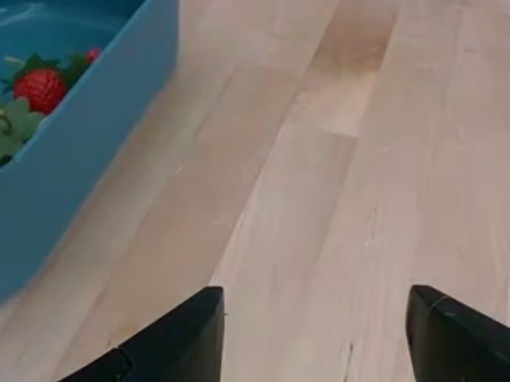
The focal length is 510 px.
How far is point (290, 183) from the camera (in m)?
0.29
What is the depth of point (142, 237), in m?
0.26
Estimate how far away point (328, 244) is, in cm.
26.2
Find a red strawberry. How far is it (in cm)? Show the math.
Position in the image: (39, 86)
Edges: (29, 104), (54, 70)
Span in pixels = √((54 - 29)² + (104 - 70)²) = 42 px
Actual span ≈ 2.5 cm
Depth = focal length · actual span / span in pixels = 510 · 2.5 / 42 = 30.4 cm
